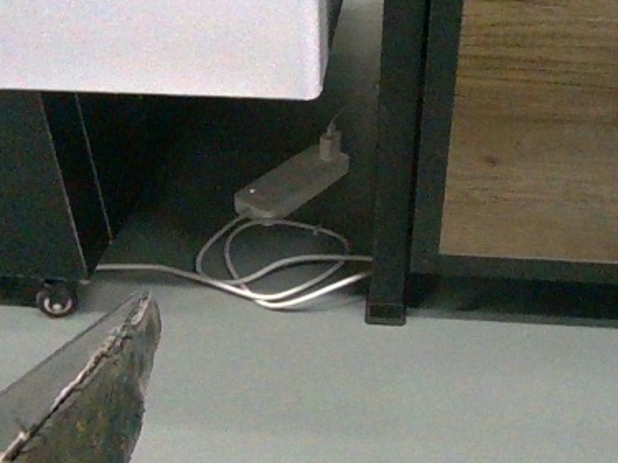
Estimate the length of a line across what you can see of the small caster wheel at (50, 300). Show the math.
True size: about 5.4 cm
Opposite edges: (35, 300), (76, 300)
Size in the image = 76 - 35 = 41 px
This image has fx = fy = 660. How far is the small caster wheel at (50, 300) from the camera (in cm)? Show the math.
Depth = focal length * true size / size in the image = 660 * 5.4 / 41 = 86.9 cm
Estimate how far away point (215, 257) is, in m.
0.952
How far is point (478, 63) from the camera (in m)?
0.671
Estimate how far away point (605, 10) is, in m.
0.630
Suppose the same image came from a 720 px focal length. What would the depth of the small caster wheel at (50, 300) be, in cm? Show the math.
Depth = focal length * true size / size in the image = 720 * 5.4 / 41 = 94.8 cm
